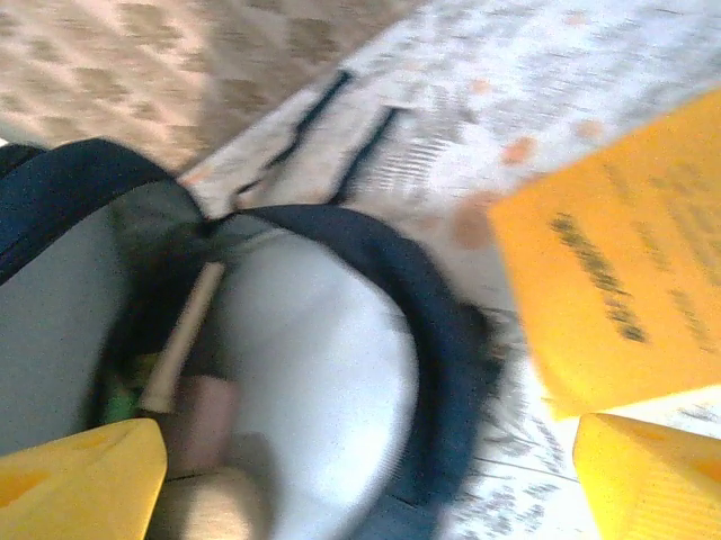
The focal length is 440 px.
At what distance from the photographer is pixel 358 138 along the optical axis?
17.20 inches

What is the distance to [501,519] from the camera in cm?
23.2

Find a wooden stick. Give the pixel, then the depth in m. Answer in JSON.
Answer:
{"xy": [181, 339], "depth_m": 0.267}

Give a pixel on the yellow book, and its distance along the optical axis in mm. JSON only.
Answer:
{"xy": [620, 271], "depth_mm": 221}

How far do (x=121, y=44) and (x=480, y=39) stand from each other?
451 mm

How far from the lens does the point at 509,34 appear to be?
1.157 ft

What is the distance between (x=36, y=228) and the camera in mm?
195

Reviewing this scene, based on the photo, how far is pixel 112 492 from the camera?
0.251 ft

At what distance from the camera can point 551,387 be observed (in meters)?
0.224

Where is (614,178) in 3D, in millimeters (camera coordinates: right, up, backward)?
(138, 50, -240)

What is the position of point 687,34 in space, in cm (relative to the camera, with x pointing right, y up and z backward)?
(19.2, 14.0, -25.8)

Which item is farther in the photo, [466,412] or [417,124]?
[417,124]

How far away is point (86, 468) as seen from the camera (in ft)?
0.229

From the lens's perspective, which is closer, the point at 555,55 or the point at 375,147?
the point at 555,55

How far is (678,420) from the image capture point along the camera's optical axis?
0.199 metres

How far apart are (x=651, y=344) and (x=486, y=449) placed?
0.105 meters

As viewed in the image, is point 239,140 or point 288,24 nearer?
point 288,24

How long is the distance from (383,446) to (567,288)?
12.7 centimetres
